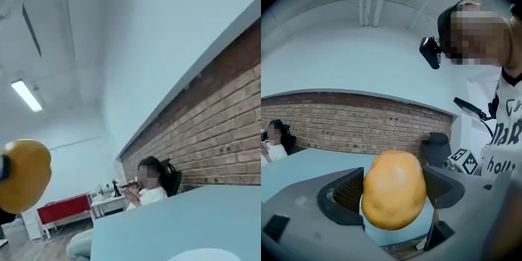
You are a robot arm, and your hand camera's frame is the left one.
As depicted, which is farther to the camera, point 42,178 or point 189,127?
point 189,127

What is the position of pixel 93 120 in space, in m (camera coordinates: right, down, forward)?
(-0.973, -0.286, 4.580)

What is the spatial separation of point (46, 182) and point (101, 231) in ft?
1.859

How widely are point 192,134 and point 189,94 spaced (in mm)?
288

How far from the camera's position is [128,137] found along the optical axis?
8.230ft

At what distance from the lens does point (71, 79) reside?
3.657 meters

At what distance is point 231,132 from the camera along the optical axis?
0.864 meters

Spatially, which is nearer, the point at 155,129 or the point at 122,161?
the point at 155,129

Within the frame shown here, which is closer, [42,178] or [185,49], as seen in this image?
[42,178]

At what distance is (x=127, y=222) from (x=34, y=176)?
24.31 inches

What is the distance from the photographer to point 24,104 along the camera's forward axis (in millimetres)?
4003

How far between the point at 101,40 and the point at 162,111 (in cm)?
183.9

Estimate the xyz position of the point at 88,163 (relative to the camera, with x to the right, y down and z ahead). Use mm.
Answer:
(-1073, 802, 4254)

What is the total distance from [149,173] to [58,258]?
209.2 cm

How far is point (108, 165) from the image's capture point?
433.0cm

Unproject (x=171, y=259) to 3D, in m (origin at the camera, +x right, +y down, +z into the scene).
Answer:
(0.090, 0.262, 0.284)

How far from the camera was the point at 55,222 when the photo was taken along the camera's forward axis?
360.6 cm

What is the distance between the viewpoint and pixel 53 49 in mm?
2765

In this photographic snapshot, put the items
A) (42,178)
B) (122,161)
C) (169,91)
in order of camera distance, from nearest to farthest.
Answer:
(42,178) → (169,91) → (122,161)

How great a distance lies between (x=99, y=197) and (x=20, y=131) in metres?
3.575

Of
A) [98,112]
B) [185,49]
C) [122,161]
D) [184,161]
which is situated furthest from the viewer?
[98,112]

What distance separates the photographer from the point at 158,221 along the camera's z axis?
589 millimetres

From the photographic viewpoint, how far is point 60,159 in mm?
4169
